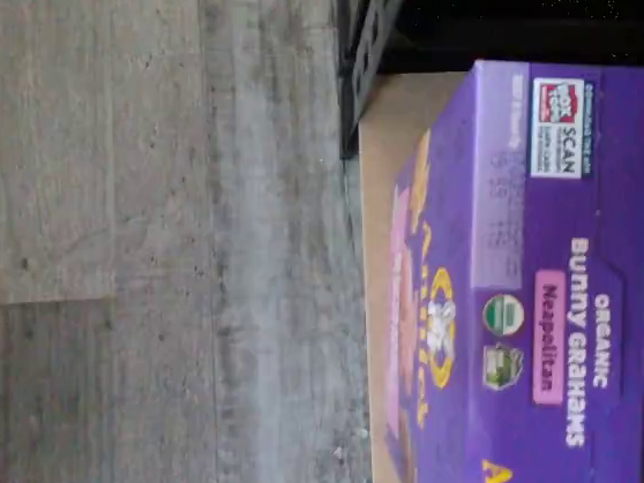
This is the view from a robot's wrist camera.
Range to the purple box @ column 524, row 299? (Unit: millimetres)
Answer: approximately 168 millimetres
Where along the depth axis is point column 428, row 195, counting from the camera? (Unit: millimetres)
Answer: approximately 231 millimetres
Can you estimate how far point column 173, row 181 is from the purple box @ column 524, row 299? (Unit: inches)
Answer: approximately 12 inches
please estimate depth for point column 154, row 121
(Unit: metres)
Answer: approximately 0.44 metres
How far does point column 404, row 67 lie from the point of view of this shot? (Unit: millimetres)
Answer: approximately 372 millimetres
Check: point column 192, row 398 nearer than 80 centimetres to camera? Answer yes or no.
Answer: yes
